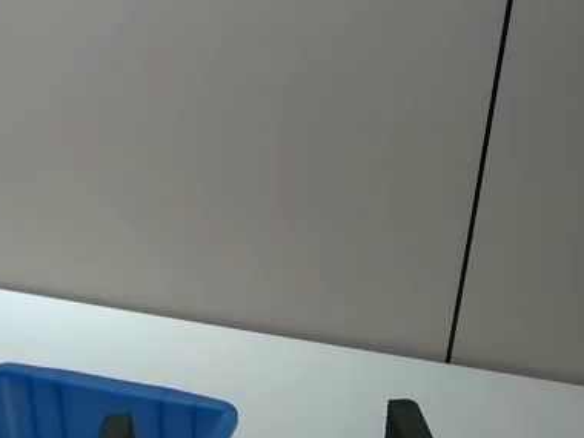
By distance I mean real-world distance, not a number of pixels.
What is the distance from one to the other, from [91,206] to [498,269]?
15.41 inches

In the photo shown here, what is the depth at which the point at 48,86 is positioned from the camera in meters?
0.570

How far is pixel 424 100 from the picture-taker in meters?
0.507

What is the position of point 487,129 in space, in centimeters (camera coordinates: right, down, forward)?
(15.7, -7.1, 50.8)

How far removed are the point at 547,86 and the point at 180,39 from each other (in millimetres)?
300

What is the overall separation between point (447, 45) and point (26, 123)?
395 millimetres

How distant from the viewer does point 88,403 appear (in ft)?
1.255

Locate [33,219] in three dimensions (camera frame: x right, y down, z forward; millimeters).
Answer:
(-274, 0, 622)

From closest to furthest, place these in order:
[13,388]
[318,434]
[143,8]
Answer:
[13,388], [318,434], [143,8]

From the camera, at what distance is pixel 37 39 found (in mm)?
558

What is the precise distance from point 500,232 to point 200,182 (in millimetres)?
269

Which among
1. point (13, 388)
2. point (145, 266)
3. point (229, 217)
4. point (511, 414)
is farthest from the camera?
point (145, 266)

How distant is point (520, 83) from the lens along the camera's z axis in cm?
48.8

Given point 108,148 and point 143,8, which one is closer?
point 143,8

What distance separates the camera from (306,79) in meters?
0.521

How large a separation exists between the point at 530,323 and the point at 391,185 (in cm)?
17.6

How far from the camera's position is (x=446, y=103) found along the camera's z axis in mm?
504

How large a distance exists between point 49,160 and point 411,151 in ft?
1.144

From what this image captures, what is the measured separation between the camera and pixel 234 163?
1.830ft

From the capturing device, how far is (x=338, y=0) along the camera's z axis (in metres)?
0.498

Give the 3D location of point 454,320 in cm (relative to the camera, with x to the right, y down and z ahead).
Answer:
(14.8, 9.4, 56.2)

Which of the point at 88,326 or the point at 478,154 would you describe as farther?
the point at 88,326
